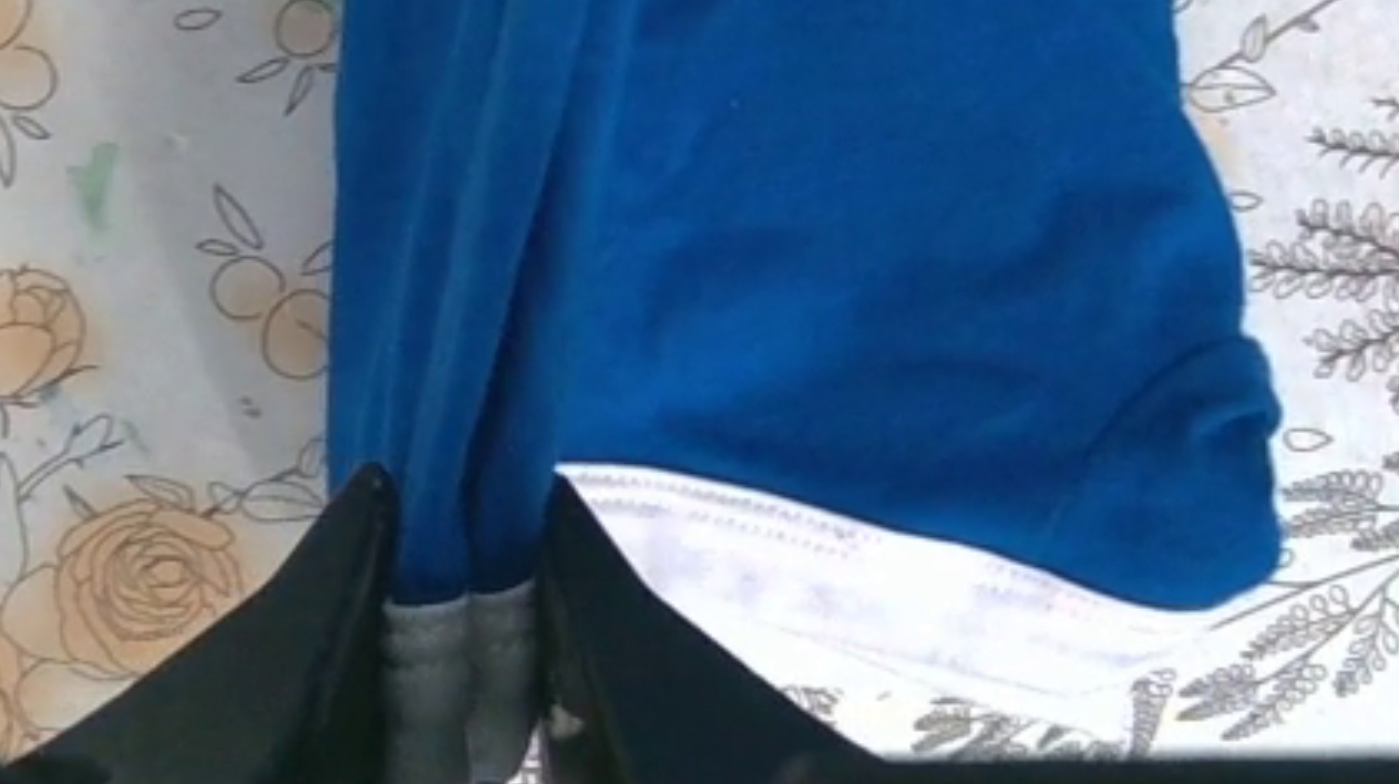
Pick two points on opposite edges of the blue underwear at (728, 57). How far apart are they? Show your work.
Real span ≈ 11.5 cm
Endpoints: (339, 87), (1171, 25)
Span in the image = sqrt((1171 - 339)^2 + (87 - 25)^2) = 834 px
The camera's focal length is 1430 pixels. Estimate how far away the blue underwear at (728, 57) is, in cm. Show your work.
Depth = focal length * real span / span in the image = 1430 * 11.5 / 834 = 19.7 cm
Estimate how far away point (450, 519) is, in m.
0.13
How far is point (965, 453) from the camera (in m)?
0.20
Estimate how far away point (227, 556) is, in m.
0.20
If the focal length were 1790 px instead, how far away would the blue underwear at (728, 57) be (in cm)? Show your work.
Depth = focal length * real span / span in the image = 1790 * 11.5 / 834 = 24.7 cm
